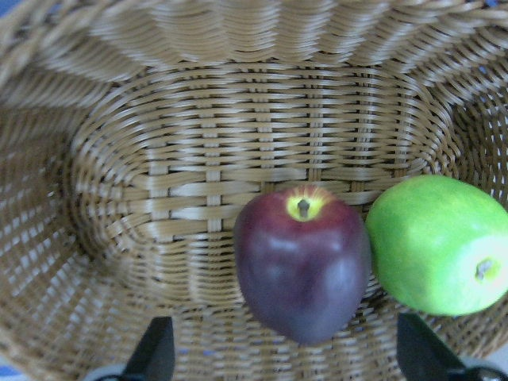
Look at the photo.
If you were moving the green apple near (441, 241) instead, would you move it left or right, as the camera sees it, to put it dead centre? left
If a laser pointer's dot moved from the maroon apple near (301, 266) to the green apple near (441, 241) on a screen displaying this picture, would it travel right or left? right
